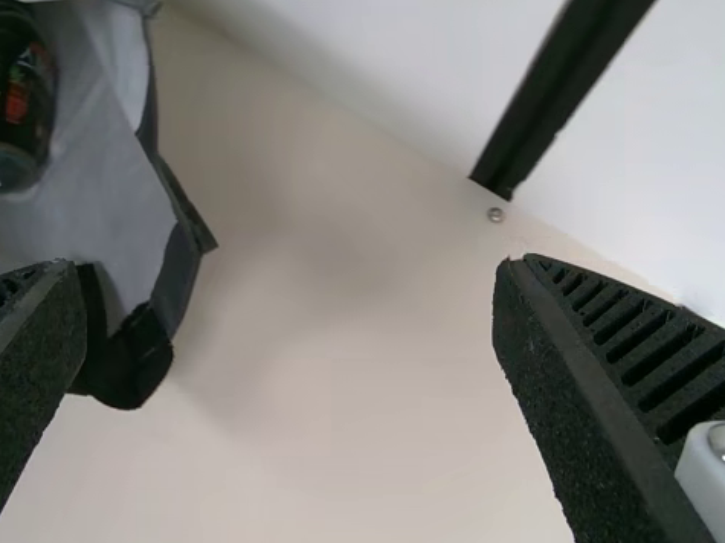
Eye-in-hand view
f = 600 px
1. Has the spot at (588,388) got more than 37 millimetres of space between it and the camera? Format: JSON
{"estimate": true}
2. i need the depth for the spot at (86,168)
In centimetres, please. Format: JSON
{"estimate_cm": 40.0}
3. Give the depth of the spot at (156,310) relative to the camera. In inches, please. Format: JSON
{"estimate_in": 13.1}
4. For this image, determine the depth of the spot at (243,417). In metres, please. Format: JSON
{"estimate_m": 0.393}
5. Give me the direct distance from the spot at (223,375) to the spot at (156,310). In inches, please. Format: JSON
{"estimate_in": 3.4}
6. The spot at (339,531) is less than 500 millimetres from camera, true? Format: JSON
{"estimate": true}
